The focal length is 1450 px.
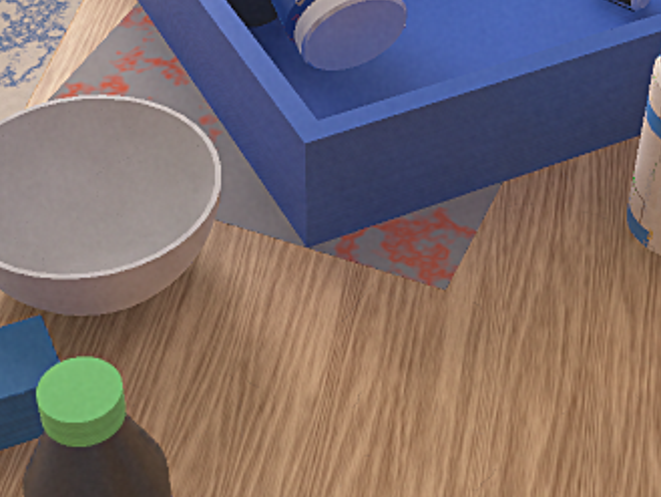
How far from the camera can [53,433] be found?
1.649 ft

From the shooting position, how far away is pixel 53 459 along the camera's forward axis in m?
0.513

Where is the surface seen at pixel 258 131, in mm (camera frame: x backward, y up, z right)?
(-808, 65, -40)

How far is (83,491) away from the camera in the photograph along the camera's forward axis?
513 millimetres

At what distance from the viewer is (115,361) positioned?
73.5 cm

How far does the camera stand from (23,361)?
68.7 centimetres

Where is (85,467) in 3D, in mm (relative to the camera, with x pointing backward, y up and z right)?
(-510, -77, -86)

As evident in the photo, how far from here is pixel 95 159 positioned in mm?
807

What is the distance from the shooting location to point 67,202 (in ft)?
2.641

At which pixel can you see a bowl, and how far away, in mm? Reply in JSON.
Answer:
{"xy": [85, 202], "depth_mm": 807}

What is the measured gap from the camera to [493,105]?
78.7 centimetres
